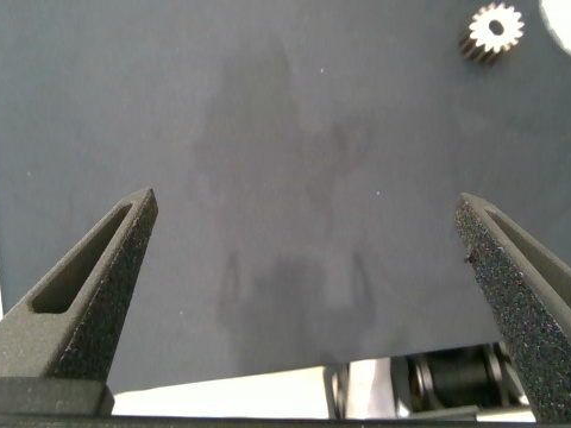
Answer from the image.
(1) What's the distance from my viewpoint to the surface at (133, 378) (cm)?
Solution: It's about 33.1 cm away.
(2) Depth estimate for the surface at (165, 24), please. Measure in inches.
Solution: That's 14.1 in.
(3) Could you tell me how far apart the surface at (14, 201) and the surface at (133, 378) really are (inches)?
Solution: Close to 7.7 in.
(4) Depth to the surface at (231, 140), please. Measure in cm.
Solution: The camera is 34.9 cm from the surface at (231, 140).
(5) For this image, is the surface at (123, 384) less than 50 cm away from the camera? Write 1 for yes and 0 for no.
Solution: 1
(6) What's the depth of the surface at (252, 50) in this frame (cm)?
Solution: Somewhere near 35.7 cm.
